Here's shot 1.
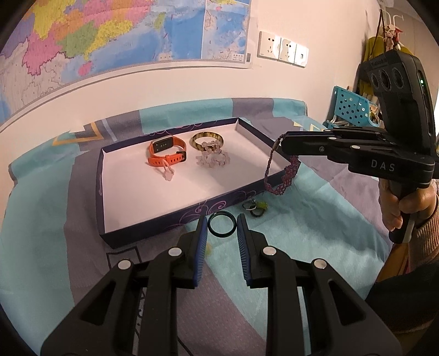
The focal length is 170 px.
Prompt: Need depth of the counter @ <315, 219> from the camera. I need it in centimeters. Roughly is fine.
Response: 21 cm.

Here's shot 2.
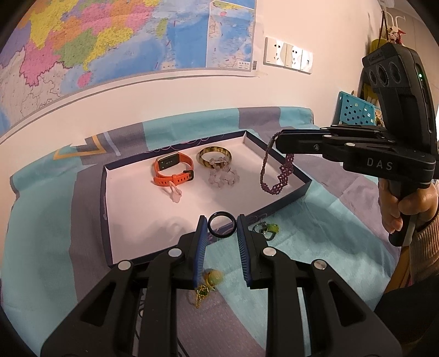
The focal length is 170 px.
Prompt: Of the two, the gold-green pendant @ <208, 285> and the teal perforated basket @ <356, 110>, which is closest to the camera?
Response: The gold-green pendant.

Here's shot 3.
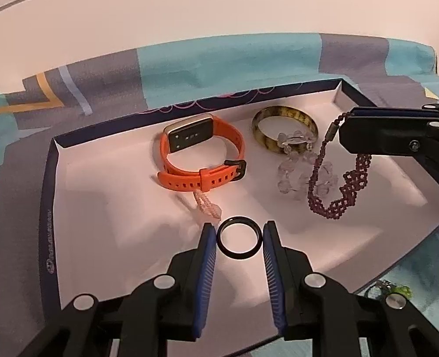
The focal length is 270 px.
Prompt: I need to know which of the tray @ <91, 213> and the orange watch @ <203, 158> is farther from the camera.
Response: The orange watch.

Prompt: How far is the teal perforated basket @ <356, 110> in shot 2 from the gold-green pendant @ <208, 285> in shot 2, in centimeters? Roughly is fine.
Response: 96 cm.

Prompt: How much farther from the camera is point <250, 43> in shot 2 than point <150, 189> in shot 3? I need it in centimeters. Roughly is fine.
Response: 14 cm.

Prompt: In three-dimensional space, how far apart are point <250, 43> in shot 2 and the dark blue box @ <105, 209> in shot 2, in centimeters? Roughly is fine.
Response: 48 cm.

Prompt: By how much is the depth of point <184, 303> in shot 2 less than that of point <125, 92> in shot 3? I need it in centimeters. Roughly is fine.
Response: 16 cm.

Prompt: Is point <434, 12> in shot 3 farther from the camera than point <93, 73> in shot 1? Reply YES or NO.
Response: YES.

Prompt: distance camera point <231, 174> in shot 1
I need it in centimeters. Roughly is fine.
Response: 26 cm.

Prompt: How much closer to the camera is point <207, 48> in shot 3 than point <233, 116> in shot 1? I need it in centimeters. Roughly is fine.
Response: 18 cm.

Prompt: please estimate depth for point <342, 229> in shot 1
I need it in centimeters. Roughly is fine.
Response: 19 cm.

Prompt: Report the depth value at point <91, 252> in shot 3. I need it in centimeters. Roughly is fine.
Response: 16 cm.

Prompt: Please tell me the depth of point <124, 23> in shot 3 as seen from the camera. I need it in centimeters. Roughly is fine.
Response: 25 cm.

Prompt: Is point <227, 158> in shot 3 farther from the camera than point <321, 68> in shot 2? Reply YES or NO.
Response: NO.

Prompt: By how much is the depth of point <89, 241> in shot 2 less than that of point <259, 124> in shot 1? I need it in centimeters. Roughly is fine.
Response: 25 cm.

